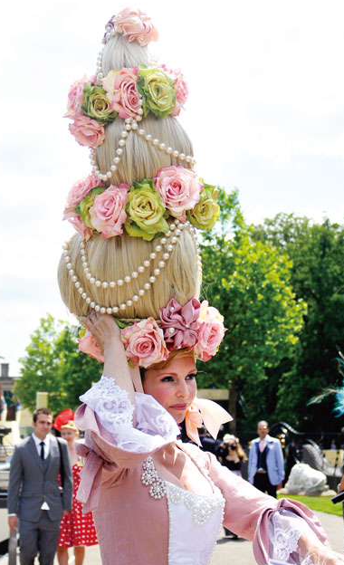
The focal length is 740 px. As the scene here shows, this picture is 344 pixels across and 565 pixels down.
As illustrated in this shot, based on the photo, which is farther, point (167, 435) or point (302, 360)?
point (302, 360)

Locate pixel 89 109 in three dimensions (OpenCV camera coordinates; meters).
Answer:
(-0.36, -0.75, 3.21)

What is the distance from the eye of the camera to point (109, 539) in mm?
2848

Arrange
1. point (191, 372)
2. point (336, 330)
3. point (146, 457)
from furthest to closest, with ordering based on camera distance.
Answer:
point (336, 330)
point (191, 372)
point (146, 457)

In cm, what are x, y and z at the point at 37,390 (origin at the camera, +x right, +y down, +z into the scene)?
(-1263, 1016, 6947)

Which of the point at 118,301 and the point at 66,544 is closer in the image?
the point at 118,301

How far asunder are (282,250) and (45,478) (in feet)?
113

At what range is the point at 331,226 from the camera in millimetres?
38731

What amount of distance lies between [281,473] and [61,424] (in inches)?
174

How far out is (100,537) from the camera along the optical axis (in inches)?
115

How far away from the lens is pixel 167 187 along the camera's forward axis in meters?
3.03

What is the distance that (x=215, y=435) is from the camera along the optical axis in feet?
11.3

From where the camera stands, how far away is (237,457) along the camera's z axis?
1289 centimetres

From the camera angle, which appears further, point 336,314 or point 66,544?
point 336,314

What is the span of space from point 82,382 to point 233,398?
2136 centimetres

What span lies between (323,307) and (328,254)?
2724 millimetres

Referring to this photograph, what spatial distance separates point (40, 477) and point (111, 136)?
5.71 metres

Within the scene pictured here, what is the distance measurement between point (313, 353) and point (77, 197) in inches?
1359

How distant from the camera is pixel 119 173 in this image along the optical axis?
313 centimetres

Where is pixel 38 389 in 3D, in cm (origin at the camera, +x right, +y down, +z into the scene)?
(-1252, 1006, 6935)

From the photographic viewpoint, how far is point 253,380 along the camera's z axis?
101ft

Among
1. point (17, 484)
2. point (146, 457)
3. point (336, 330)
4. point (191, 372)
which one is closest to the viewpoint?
point (146, 457)

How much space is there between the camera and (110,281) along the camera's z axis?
3.02 metres
